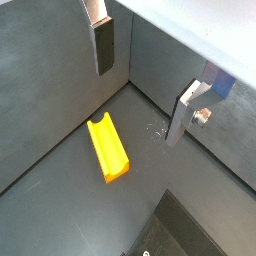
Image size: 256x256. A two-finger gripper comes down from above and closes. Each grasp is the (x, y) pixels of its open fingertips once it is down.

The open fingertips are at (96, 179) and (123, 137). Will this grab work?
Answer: Yes

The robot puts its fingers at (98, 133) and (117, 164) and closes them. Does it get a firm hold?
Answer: No

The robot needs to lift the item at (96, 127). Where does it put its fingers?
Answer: [[91, 157], [122, 139]]

